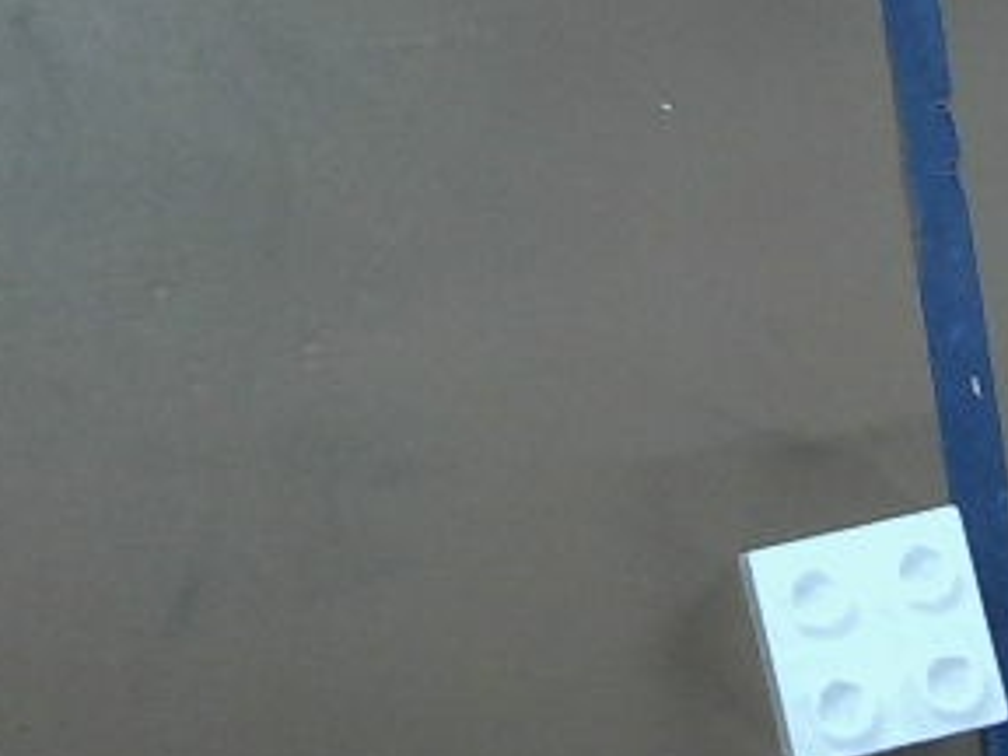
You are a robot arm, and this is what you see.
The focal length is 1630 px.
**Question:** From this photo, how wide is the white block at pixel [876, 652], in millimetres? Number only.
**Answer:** 32

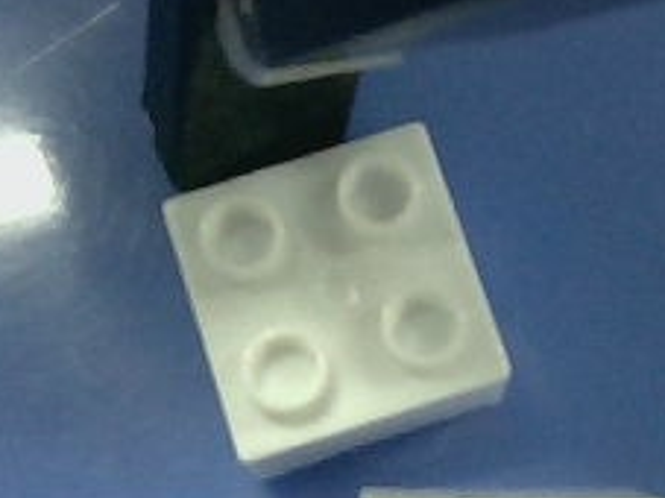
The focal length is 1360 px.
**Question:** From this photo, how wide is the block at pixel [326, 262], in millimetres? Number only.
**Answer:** 31

